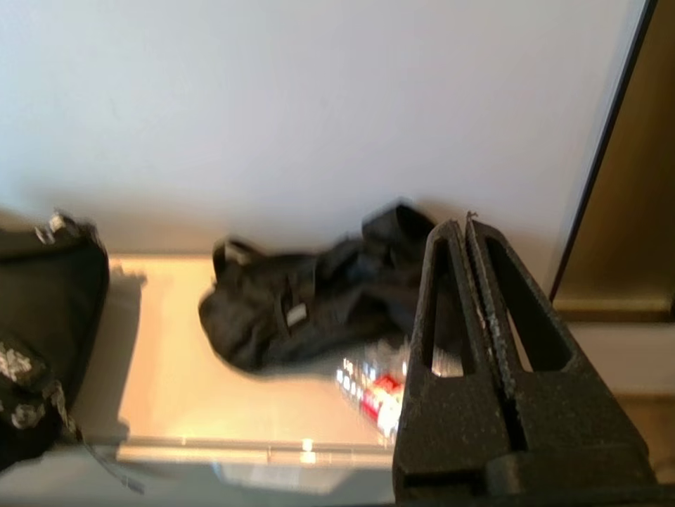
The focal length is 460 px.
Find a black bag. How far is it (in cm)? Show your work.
Pixel: (30, 277)
Opposite edges: (29, 231), (29, 458)
Apparent span = 458 − 231 = 227 px
Real span ≈ 31.6 cm
Distance = focal length × real span / apparent span = 460 × 31.6 / 227 = 64.0 cm
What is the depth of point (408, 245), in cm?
67.8
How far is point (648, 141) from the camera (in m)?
0.645
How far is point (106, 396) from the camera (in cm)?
68.8
